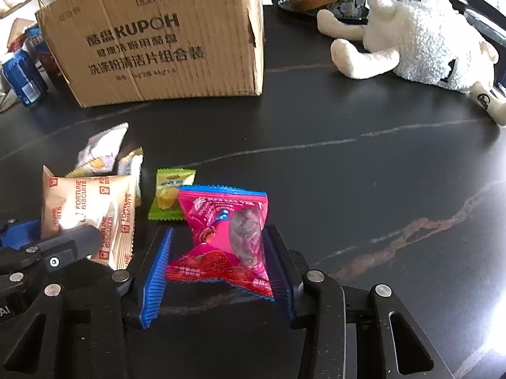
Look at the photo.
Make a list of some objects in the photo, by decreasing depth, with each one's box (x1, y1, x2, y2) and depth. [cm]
blue snack bag: [25, 24, 60, 74]; 29.0 cm
green candy packet: [148, 168, 196, 221]; 16.2 cm

